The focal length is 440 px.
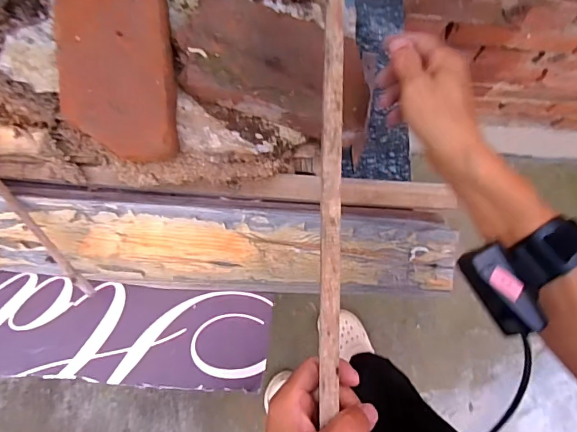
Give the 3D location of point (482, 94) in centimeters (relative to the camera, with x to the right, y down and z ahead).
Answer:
(44.6, -27.9, 98.5)

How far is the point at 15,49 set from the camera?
480 mm

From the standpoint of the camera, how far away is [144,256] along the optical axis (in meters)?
0.495

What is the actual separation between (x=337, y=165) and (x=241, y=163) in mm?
165

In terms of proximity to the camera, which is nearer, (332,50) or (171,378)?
(332,50)

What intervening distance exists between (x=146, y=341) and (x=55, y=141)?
24.7 cm

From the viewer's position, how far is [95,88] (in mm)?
434

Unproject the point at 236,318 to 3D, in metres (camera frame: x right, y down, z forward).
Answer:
(-0.060, 0.119, 0.509)

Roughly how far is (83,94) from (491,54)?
75.9 cm

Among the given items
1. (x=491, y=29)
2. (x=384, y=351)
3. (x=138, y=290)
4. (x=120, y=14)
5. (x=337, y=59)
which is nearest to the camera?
(x=337, y=59)

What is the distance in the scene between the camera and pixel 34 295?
1.604 feet

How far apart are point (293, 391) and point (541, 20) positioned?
742 mm

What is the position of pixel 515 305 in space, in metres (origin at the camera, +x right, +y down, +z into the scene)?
(0.161, 0.063, 0.307)

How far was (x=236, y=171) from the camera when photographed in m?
0.481

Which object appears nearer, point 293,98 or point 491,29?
point 293,98

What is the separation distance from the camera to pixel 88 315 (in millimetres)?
488

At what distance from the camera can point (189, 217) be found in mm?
496

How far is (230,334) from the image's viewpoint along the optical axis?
0.505 meters

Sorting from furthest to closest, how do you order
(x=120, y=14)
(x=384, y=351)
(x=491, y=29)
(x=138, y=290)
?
1. (x=384, y=351)
2. (x=491, y=29)
3. (x=138, y=290)
4. (x=120, y=14)

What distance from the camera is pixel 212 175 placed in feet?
1.576

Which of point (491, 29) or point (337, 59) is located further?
point (491, 29)

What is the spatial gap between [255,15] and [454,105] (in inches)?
9.87

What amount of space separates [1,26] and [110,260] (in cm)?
29.3
